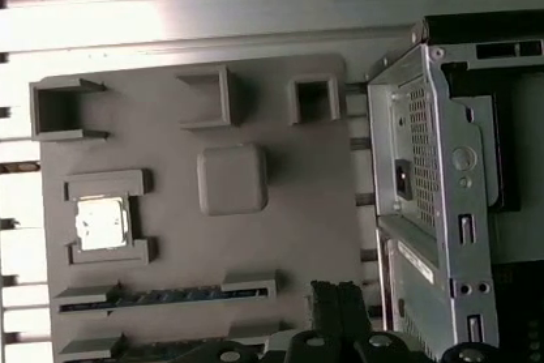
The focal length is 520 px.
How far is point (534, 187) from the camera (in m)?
0.212
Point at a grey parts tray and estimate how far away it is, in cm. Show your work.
Position in the image: (150, 176)
Opposite edges: (45, 226), (353, 197)
Span in pixels = √((353 - 45)² + (226 - 197)²) = 309 px
Real span ≈ 21.7 cm
Depth = focal length · real span / span in pixels = 520 · 21.7 / 309 = 36.5 cm
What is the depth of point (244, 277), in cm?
34.9
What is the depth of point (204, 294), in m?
0.345
